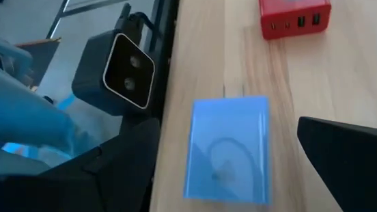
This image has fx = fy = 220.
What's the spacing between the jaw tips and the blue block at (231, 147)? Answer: 15 millimetres
